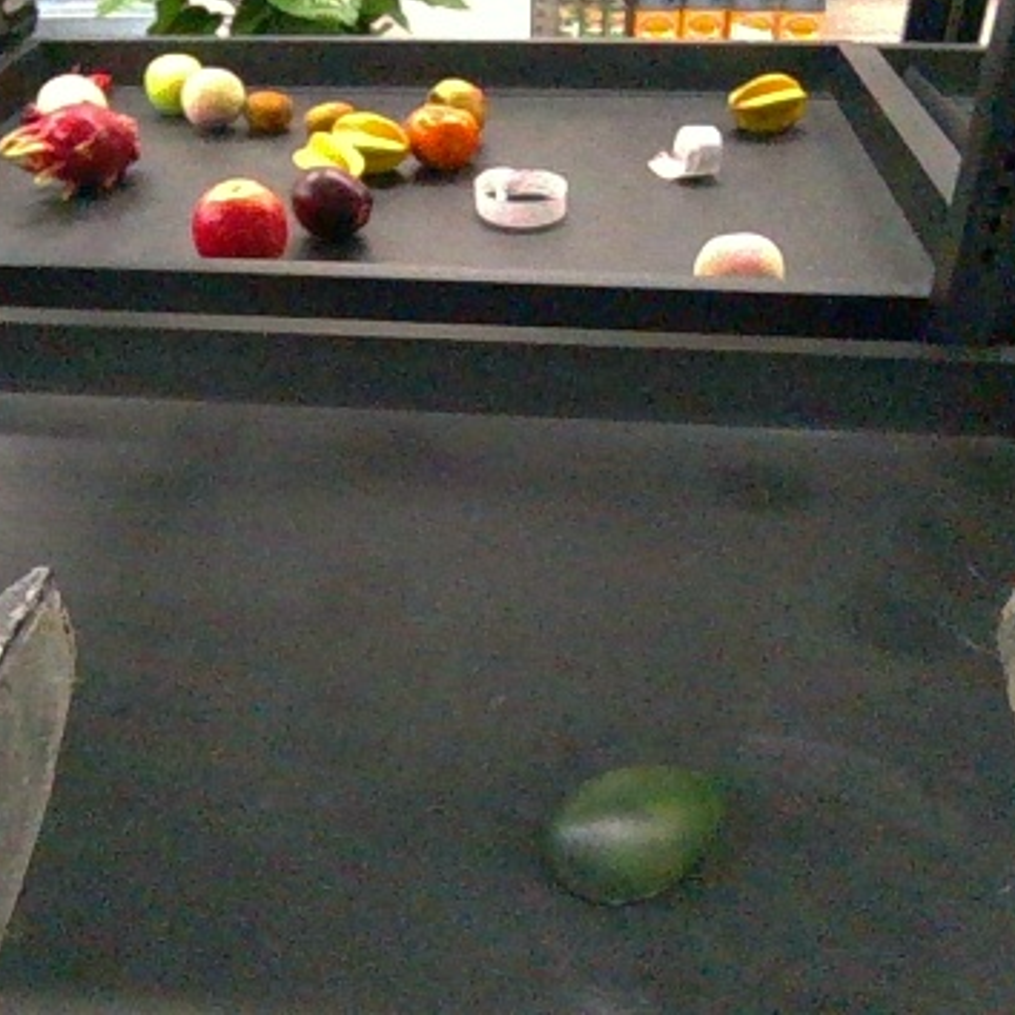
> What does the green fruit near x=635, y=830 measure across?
roughly 8.0 centimetres
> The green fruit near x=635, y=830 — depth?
roughly 52.8 centimetres
